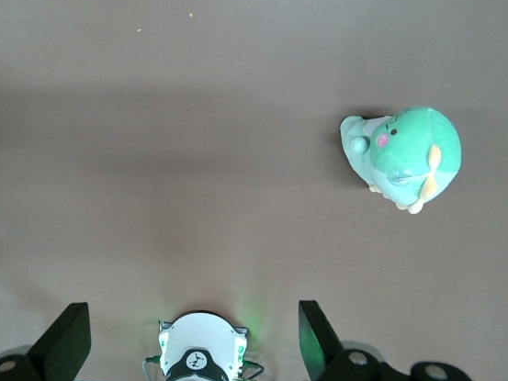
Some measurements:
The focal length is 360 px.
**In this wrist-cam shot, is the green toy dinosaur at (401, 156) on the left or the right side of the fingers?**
Right

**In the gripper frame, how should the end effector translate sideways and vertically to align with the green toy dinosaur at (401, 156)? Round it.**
23 centimeters right / 6 centimeters up

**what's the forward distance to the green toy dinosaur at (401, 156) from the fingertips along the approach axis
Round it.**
26 centimeters

